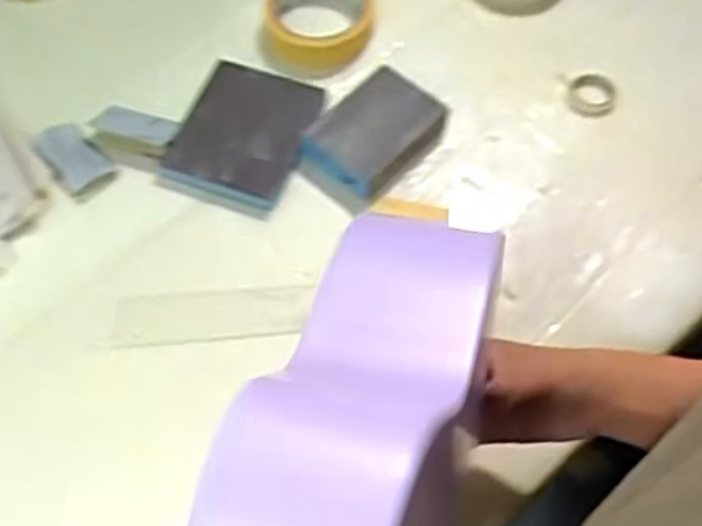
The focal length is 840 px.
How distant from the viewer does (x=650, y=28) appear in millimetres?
686

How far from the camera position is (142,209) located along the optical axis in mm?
648

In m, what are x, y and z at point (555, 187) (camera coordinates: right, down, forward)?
(0.153, -0.056, 0.649)

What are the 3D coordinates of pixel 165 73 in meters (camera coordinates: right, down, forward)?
(-0.177, -0.179, 0.805)

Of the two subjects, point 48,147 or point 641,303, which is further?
point 48,147

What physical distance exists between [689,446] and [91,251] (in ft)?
1.49

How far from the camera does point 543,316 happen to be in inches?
23.99

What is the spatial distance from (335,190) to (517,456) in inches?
9.79

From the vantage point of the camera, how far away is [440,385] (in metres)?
0.32

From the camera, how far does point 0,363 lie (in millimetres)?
572

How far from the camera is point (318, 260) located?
0.62 meters

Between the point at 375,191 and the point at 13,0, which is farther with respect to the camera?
the point at 13,0

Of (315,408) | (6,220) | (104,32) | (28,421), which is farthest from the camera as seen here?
(104,32)

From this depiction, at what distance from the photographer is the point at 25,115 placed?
849 millimetres

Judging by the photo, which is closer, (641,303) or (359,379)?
(359,379)

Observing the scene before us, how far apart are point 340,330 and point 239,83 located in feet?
1.29

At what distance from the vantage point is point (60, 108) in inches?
33.42

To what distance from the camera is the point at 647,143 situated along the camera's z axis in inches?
25.49

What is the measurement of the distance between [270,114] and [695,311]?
348 mm

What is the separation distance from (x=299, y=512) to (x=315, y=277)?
1.190 ft

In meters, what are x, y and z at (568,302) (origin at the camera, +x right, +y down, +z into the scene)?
(0.155, 0.029, 0.614)

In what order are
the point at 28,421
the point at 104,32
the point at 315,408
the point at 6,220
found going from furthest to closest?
1. the point at 104,32
2. the point at 6,220
3. the point at 28,421
4. the point at 315,408

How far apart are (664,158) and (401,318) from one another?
14.41 inches
